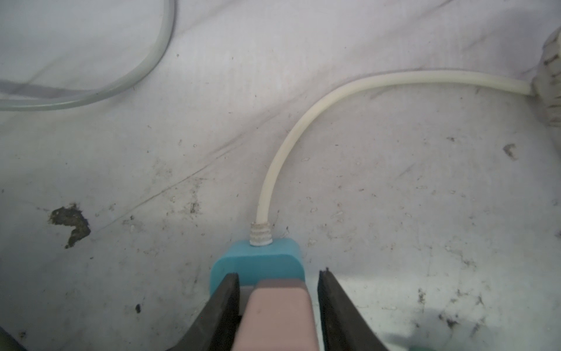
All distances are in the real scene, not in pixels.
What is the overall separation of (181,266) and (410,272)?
5.84 inches

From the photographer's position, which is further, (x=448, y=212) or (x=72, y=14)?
(x=72, y=14)

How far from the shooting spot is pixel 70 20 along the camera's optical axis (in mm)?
158

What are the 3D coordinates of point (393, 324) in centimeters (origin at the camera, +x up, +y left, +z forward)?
(-8.9, -7.2, 12.1)

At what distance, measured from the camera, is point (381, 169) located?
0.133m

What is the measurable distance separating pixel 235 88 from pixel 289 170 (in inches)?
2.71

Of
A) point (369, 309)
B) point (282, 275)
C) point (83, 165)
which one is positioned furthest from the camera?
point (83, 165)

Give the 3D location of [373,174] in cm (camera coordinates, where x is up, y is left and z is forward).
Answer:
(-0.3, -6.5, 13.2)

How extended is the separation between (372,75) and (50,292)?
0.865ft

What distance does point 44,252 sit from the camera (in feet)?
0.450

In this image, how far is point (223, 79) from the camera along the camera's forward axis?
14.6cm

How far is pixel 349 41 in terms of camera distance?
0.144 m

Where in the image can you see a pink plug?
(279, 316)

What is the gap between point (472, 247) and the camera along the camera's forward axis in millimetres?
124

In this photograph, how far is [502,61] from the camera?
0.450 ft

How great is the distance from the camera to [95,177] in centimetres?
14.2

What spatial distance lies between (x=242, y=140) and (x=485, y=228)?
16.7 centimetres

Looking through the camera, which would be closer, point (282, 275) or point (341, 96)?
point (282, 275)
